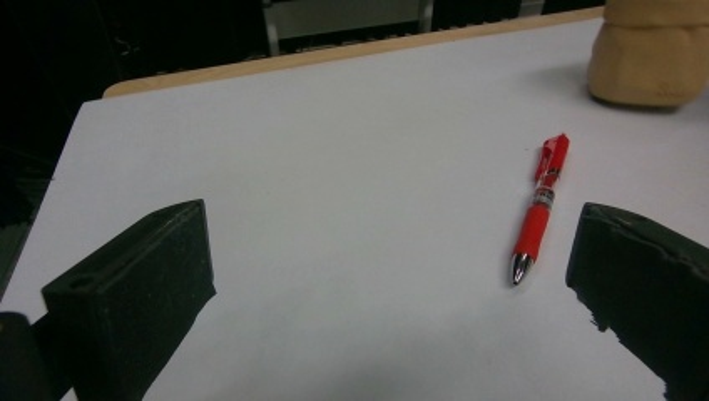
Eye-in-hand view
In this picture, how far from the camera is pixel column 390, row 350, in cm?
15.5 cm
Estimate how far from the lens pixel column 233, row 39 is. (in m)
1.559 m
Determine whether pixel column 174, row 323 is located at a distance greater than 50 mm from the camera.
yes
